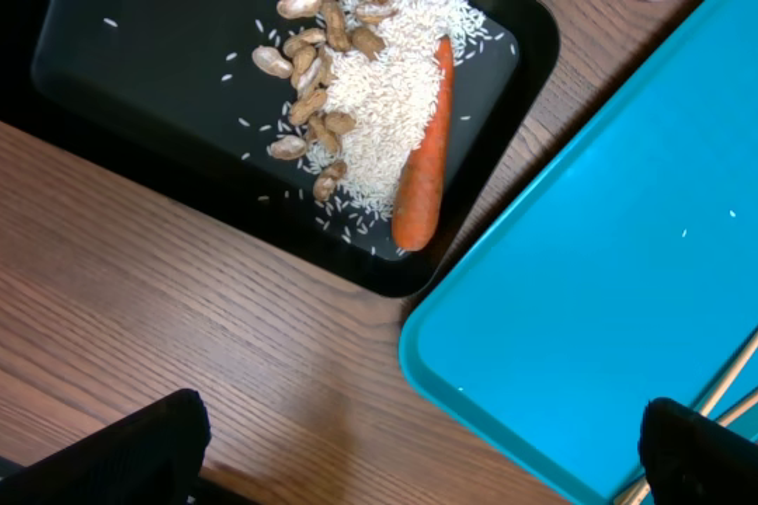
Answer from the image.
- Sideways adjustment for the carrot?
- 0.003 m to the left
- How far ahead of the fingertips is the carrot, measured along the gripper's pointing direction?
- approximately 0.193 m
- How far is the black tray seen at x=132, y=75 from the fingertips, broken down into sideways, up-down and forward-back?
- 0.170 m to the left, then 0.050 m up, then 0.210 m forward
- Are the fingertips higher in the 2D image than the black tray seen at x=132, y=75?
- no
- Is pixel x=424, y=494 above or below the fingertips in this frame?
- below
